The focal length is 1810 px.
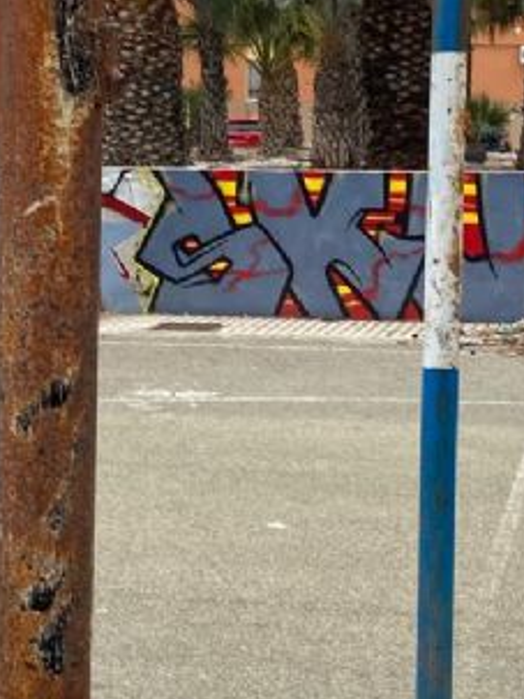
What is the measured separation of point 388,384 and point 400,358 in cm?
144

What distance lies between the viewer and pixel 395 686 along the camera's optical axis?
19.8 ft

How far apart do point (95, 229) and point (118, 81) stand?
190 millimetres

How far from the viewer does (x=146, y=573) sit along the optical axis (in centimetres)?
746

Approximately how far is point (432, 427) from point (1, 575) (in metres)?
2.74

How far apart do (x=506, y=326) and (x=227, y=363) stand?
312 cm

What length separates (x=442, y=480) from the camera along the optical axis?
4865 millimetres

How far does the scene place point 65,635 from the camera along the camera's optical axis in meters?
2.24

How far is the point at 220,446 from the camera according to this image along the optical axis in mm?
10526

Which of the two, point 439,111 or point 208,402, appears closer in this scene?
point 439,111

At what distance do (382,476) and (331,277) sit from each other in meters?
7.24

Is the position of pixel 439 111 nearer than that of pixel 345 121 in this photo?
Yes

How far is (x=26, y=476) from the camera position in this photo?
7.20 feet

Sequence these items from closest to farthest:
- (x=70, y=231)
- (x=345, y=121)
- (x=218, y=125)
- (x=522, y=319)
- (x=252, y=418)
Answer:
1. (x=70, y=231)
2. (x=252, y=418)
3. (x=522, y=319)
4. (x=345, y=121)
5. (x=218, y=125)

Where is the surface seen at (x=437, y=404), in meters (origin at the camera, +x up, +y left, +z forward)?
(-0.15, -0.47, 4.87)

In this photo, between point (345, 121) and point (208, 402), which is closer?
point (208, 402)

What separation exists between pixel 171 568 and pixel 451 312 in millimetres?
2953

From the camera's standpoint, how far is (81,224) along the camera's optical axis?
2167mm

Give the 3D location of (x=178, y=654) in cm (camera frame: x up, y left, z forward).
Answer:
(-105, 29, 634)

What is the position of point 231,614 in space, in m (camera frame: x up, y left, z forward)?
(-0.99, 0.11, 6.85)

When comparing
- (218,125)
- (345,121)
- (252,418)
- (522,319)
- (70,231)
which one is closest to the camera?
(70,231)

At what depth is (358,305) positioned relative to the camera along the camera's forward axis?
16779 mm

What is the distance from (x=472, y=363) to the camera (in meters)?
14.3
